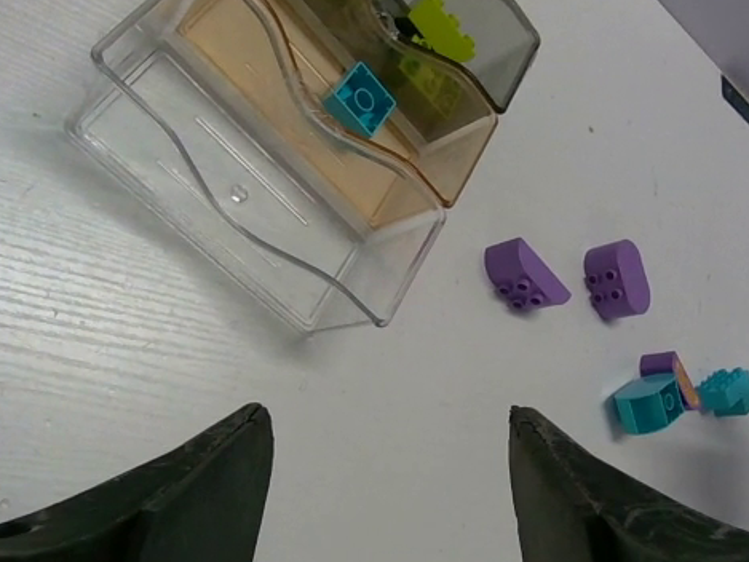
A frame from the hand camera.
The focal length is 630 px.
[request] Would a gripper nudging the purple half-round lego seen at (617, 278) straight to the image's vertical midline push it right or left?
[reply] Left.
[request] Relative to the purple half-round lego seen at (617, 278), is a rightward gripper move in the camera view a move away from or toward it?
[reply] Toward.
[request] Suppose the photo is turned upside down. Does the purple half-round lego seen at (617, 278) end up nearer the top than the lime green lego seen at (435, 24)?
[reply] Yes.
